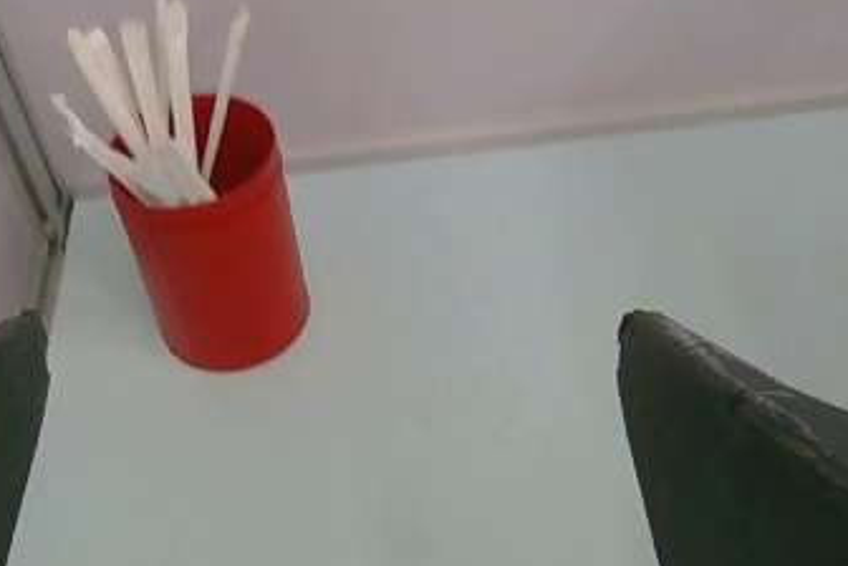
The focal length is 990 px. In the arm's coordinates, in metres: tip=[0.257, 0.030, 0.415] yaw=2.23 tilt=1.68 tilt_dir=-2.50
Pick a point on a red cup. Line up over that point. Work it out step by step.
Red cup: pixel (220, 264)
Where the gripper would land: below the picture
Gap right in the picture ≈ -0.104 m
Gap up in the picture ≈ 0.306 m
Picture right, in the arm's axes = (cos(yaw), sin(yaw)) = (cos(2.23), sin(2.23)) = (-0.612, 0.790)
Picture up, in the arm's axes = (-sin(yaw), cos(yaw)) = (-0.790, -0.612)
Move = gap right · picture right + gap up · picture up = -0.104 · (-0.612, 0.790) + 0.306 · (-0.790, -0.612) = (-0.178, -0.269) m
Goal = tip + move = (0.257, 0.030) + (-0.178, -0.269) = (0.079, -0.239) m
Length of the move = √((-0.178)² + (-0.269)²) = 0.323 m
Lined up before the move (within 0.02 m)? 0.323 ≥ 0.02, so no
